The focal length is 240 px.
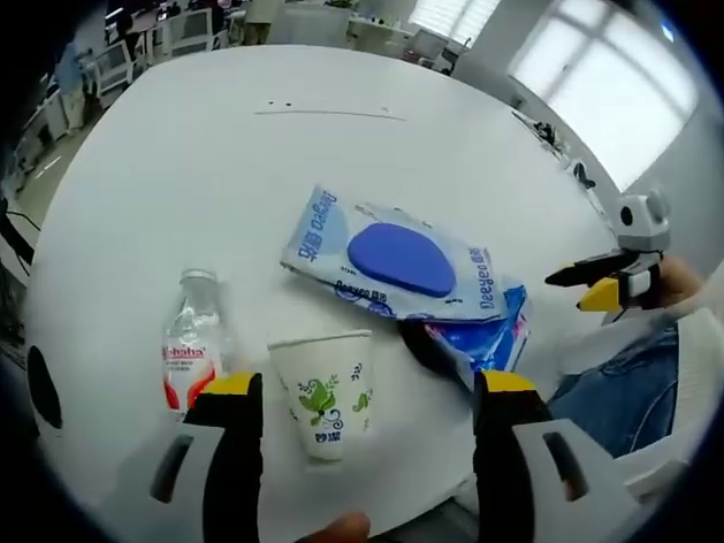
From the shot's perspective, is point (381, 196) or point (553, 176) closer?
point (381, 196)

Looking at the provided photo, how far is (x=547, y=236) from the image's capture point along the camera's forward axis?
40.1cm

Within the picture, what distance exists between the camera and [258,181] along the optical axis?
0.833 feet

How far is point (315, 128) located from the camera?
32.7cm

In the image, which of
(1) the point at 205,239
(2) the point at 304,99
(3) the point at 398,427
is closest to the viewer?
(3) the point at 398,427

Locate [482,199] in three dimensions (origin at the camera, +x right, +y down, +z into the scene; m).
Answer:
(0.207, -0.123, 0.367)

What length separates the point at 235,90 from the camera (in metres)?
0.338

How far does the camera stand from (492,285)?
0.231m

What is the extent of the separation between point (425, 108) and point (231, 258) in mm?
556

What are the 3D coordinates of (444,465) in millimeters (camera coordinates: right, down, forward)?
(79, 190, 170)

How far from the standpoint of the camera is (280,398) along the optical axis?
16.8cm

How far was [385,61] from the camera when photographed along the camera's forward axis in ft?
2.151

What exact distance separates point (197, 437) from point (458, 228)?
0.340m

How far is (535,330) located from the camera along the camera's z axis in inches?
10.85

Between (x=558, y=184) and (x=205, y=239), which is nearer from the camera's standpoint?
(x=205, y=239)

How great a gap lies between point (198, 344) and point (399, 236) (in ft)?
0.663

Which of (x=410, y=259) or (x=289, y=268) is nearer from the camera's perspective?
(x=289, y=268)

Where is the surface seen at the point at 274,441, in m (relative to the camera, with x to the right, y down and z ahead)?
(-0.070, 0.135, 0.150)

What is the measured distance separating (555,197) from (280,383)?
0.808 metres

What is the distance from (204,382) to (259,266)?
0.123 metres

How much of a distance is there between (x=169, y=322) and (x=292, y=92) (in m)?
0.449

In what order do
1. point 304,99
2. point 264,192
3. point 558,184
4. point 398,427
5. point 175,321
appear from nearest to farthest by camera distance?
point 175,321
point 398,427
point 264,192
point 304,99
point 558,184

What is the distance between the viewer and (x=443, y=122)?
0.477 meters
